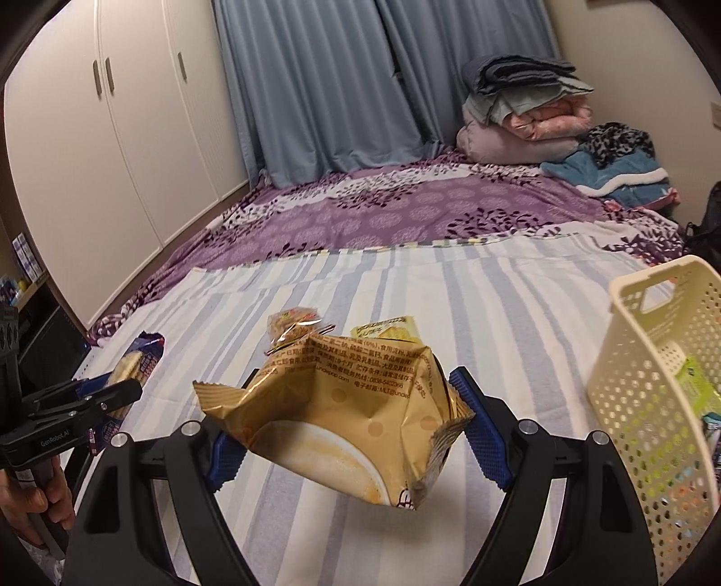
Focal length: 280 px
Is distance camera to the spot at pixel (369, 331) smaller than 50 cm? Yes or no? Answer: Yes.
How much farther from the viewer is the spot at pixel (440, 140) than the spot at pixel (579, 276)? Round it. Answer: 90 cm.
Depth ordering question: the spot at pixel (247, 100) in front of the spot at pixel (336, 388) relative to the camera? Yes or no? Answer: No.
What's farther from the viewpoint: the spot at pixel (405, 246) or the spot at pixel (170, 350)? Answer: The spot at pixel (405, 246).
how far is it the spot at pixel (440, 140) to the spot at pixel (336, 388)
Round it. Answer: 145 cm.
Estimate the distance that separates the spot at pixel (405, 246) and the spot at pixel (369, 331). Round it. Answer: 36 cm.
